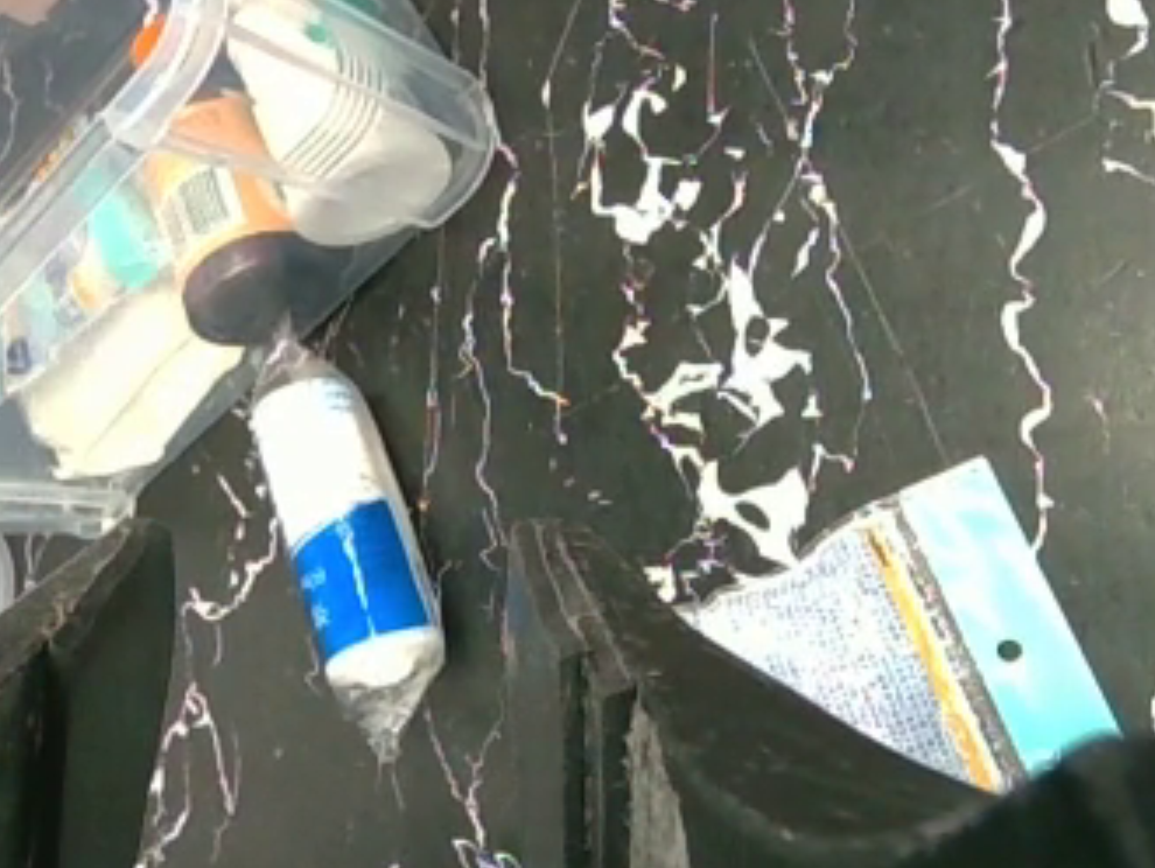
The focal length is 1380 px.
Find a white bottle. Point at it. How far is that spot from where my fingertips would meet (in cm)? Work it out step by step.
Where the fingertips would meet: at (336, 546), depth ≈ 14.9 cm
White bottle: at (365, 589), depth ≈ 35.5 cm
Ahead = object depth − fingertip depth = 35.5 − 14.9 = 20.6 cm
Right of the fingertips ≈ -0.4 cm
Down from the fingertips ≈ 3.4 cm
Total distance = √(ahead² + right² + down²) = √(20.6² + (-0.4)² + 3.4²) = 20.9 cm
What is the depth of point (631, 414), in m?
0.35
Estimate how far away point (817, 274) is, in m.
0.32
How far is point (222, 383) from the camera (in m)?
0.42
